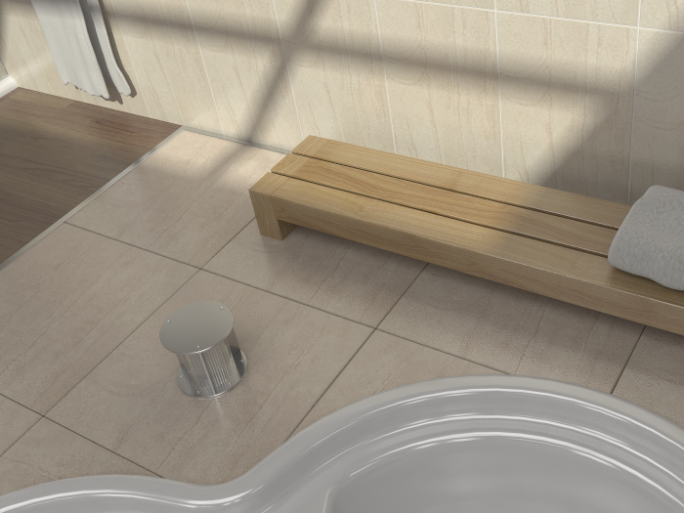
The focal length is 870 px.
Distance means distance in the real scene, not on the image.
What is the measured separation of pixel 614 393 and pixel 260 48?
49.6 inches

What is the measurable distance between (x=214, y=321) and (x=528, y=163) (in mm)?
813

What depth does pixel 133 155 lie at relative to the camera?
2.57m

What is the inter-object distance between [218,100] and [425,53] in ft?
2.47

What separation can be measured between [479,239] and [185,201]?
0.89 m

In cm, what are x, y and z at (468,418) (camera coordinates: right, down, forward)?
(25, 31, 168)

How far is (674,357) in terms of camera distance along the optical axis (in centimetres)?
166

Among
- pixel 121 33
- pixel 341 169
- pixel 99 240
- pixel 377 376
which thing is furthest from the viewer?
pixel 121 33

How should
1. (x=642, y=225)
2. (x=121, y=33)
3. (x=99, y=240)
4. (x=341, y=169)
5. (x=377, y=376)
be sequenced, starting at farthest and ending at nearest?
(x=121, y=33)
(x=99, y=240)
(x=341, y=169)
(x=377, y=376)
(x=642, y=225)

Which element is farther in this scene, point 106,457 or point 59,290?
point 59,290

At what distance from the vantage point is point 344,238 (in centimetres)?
210

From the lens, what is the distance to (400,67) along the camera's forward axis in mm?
2043

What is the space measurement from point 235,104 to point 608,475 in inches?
56.9

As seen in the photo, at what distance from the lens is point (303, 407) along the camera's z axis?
67.2 inches

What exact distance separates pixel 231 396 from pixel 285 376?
0.12m

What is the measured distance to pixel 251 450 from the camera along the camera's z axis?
5.40 feet

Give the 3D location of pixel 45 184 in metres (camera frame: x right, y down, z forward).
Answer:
(-0.85, -0.21, 2.52)

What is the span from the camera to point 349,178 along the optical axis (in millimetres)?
2053

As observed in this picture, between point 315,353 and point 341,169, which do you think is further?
point 341,169

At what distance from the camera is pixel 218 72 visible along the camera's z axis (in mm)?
2418

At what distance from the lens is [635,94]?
5.71ft

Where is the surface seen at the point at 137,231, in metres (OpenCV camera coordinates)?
(-0.53, -0.07, 2.26)
